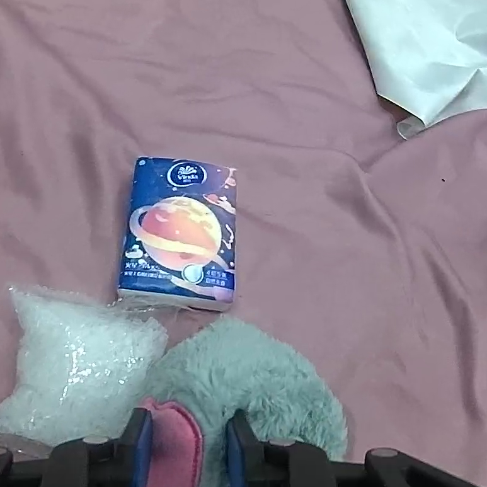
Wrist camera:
Viewed upside down, would the blue tissue pack look higher in the photo than the fluffy grey-blue plush toy? -> No
If you tore the picture into two strips with a vertical tear separating the fluffy grey-blue plush toy from the blue tissue pack, which strip would the fluffy grey-blue plush toy be on, the left or right strip? -> Right
An arrow in the image starts at the fluffy grey-blue plush toy and ends at the blue tissue pack. Ignoring vertical movement, which way does it point, right or left? -> Left
